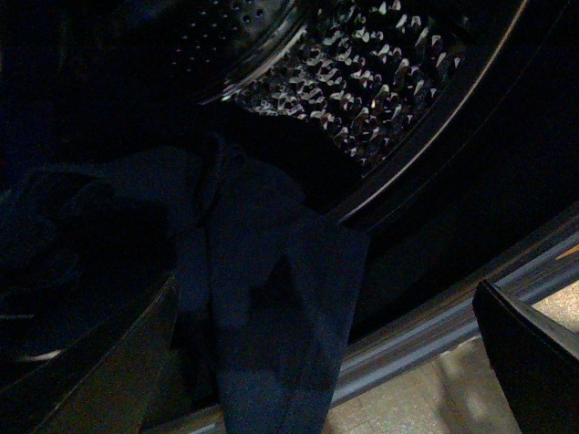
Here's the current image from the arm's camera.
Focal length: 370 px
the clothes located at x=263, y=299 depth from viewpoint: 21.3 cm
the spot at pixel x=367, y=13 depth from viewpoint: 44.2 cm
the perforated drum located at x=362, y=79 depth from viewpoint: 42.8 cm
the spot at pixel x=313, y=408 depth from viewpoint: 19.1 cm
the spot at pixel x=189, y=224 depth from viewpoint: 25.1 cm
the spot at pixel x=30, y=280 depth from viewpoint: 19.7 cm
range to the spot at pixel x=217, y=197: 26.8 cm
